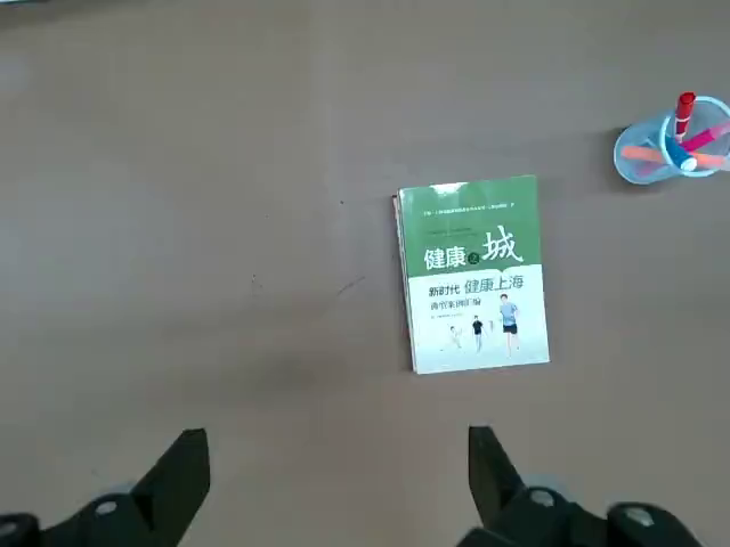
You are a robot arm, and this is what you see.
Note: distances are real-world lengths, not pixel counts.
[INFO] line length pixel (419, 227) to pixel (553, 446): 368 millimeters
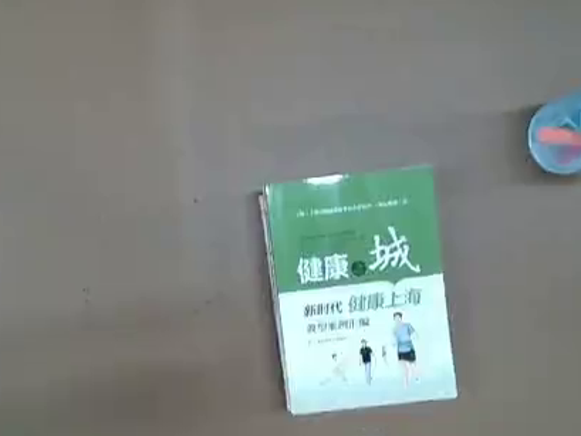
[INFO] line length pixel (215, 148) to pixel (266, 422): 307 millimeters
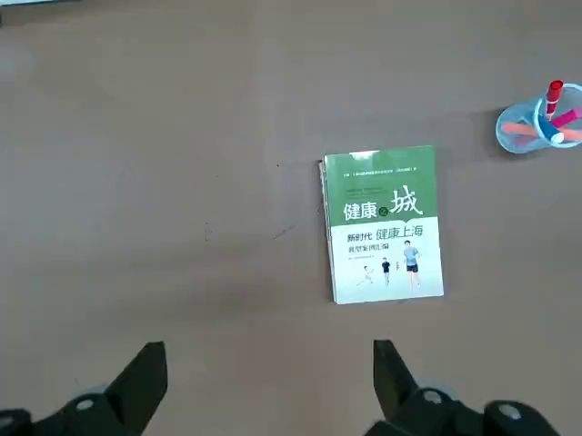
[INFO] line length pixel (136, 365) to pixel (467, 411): 104 millimeters
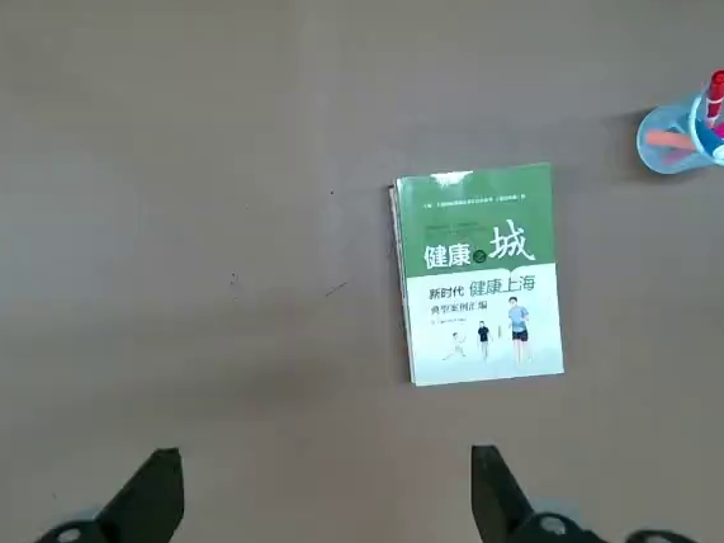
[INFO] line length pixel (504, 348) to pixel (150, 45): 546 millimeters
